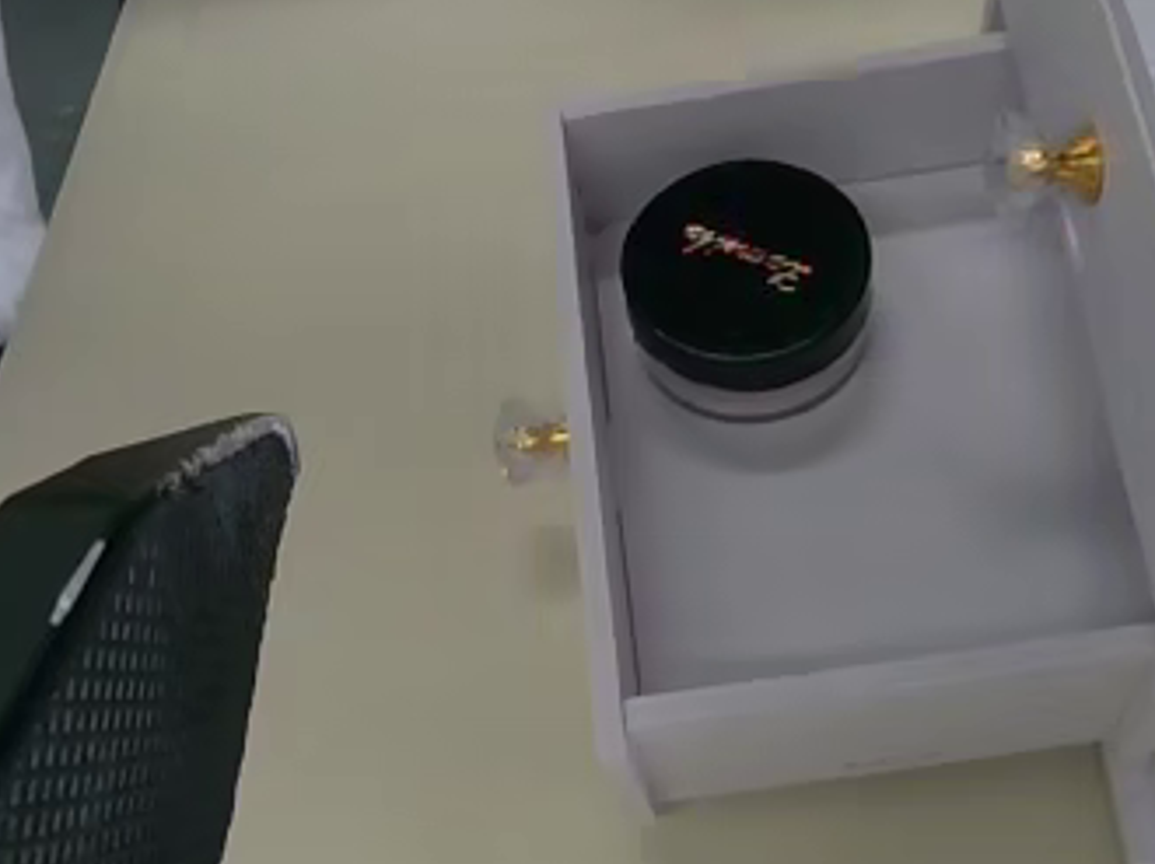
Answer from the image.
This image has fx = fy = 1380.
1. How many metres is the round black compact from the camera along each axis? The axes are x right, y down, z forward; give signed x, y, z.
(0.023, -0.017, 0.278)
